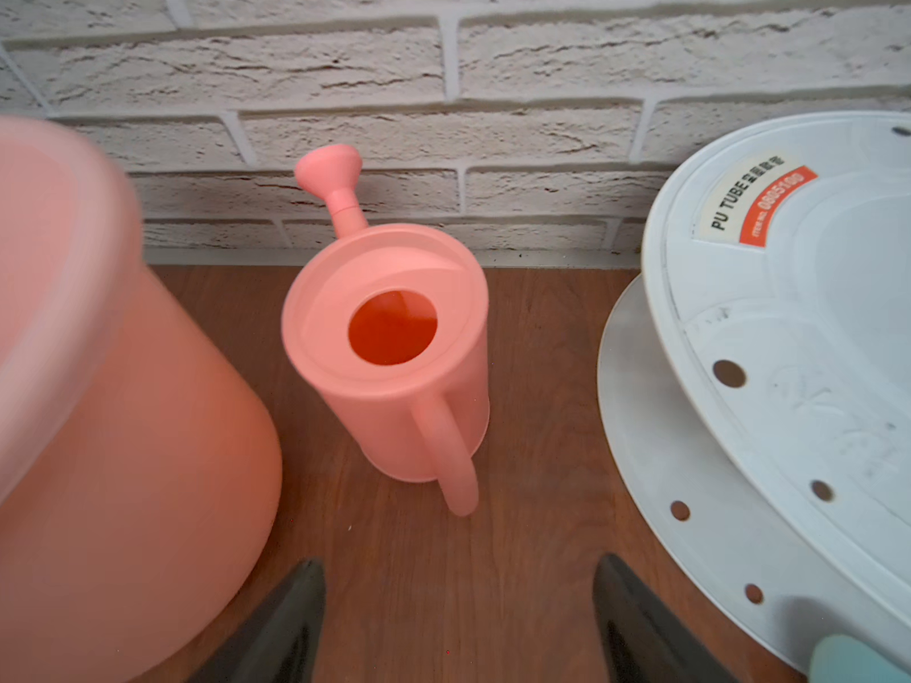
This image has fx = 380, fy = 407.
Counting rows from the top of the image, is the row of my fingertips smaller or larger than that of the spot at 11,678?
Smaller
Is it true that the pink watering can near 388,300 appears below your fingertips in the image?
No
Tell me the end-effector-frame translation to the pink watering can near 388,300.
Left by 3.6 centimetres, up by 2.5 centimetres and forward by 11.5 centimetres
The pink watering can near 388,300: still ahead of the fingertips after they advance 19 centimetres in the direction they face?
No
